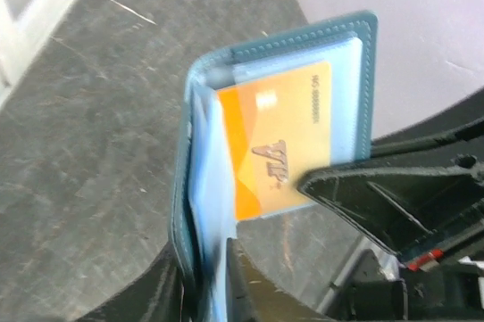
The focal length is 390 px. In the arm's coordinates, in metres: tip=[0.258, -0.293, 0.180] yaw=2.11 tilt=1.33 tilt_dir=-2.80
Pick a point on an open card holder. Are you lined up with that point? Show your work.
Open card holder: pixel (206, 163)
Spot straight below the gripper: (54, 295)
Gap right in the picture ≈ -0.019 m (as if seen from straight overhead; perspective puts the point's pixel right of the landing spot)
Gap up in the picture ≈ 0.021 m
Picture right, in the arm's axes = (cos(yaw), sin(yaw)) = (cos(2.11), sin(2.11)) = (-0.513, 0.858)
Picture up, in the arm's axes = (-sin(yaw), cos(yaw)) = (-0.858, -0.513)
Move = gap right × picture right + gap up × picture up = -0.019 × (-0.513, 0.858) + 0.021 × (-0.858, -0.513) = (-0.008, -0.027) m
Goal = tip + move = (0.258, -0.293) + (-0.008, -0.027) = (0.250, -0.320) m
Distance to move = √((-0.008)² + (-0.027)²) = 0.028 m
Lined up (within 0.02 m)? 0.028 ≥ 0.02, so no
